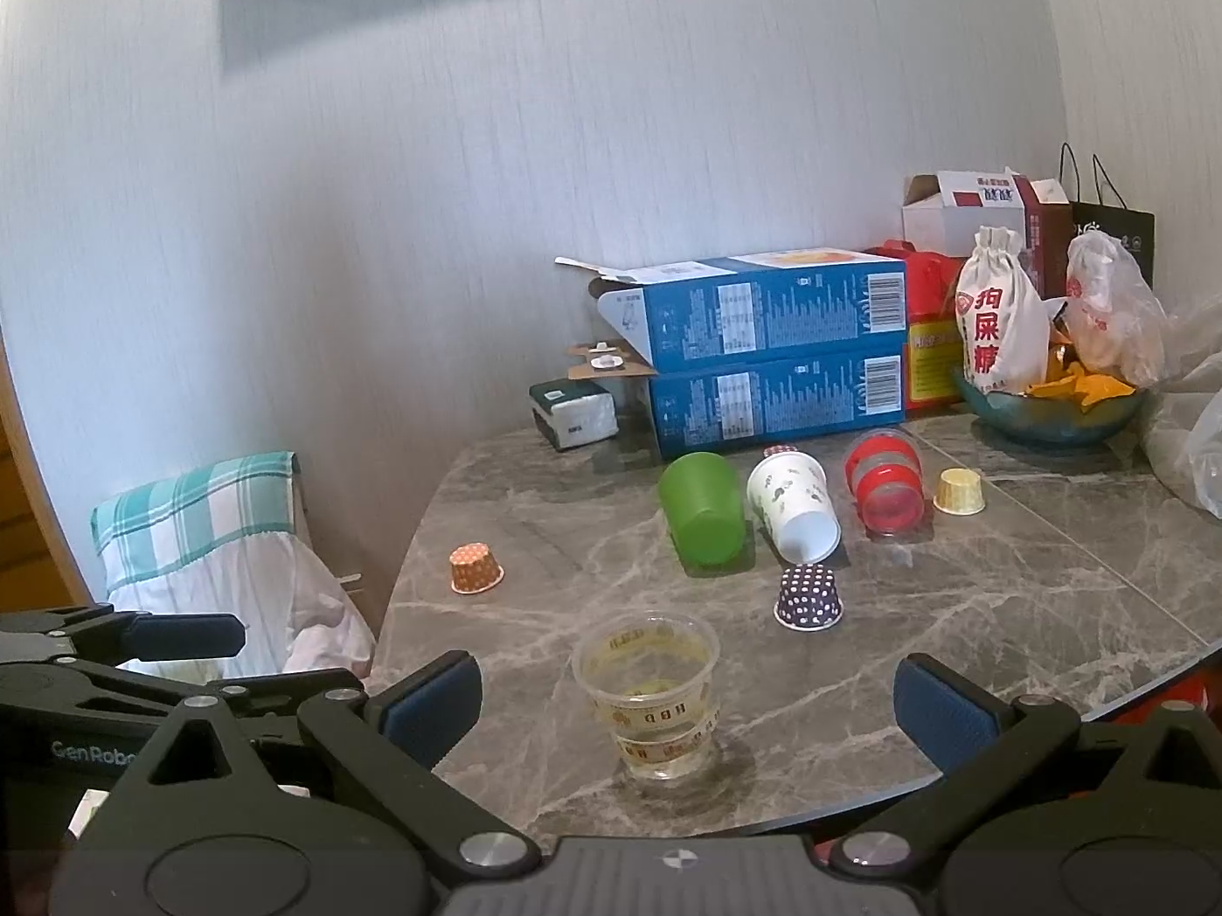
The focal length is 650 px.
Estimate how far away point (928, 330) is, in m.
0.76
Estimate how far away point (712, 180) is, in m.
0.87
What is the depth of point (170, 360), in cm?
78.9
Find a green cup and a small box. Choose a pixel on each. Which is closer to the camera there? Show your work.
Green cup: pixel (698, 490), depth ≈ 52.9 cm
Small box: pixel (776, 399), depth ≈ 74.5 cm
Comparison: 52.9 < 74.5
Closer to the camera: green cup
